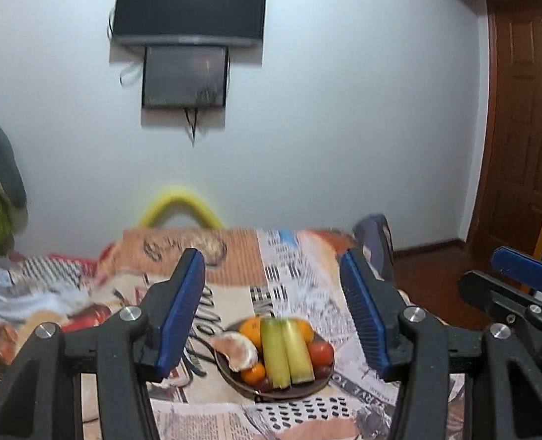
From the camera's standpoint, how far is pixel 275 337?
17.08 inches

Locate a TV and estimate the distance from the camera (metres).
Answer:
[192, 3], 1.105 metres

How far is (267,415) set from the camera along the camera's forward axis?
36.7 cm

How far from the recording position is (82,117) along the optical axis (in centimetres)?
122.4

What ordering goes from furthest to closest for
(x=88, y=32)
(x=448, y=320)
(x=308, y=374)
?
(x=448, y=320) > (x=88, y=32) > (x=308, y=374)

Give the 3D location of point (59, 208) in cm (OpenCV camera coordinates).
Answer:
(-111.4, -2.1, 133.9)

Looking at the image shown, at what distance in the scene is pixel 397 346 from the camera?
69 mm

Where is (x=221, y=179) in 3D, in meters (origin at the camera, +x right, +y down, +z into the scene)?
(-0.249, -0.204, 1.522)

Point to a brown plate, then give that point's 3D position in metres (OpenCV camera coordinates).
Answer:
(298, 392), at (0.039, 0.256, 0.399)

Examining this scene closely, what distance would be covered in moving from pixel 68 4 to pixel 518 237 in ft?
9.99

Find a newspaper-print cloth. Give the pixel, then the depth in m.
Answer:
(223, 427), 0.339 m

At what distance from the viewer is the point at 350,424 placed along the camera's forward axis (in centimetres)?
35.9

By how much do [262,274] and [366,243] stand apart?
1.05 m

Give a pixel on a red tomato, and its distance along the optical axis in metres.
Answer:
[320, 351], 0.449 metres

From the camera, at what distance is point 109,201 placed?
140.4 cm

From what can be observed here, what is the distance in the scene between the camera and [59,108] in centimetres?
117.0

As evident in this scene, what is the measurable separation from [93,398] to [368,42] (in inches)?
73.39

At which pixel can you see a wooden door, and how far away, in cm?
(521, 120), 146.1 cm

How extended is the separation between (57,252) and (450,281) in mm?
2397

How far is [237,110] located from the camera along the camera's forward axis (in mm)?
1417

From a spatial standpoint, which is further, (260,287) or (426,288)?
(426,288)

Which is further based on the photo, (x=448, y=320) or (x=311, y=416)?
(x=448, y=320)
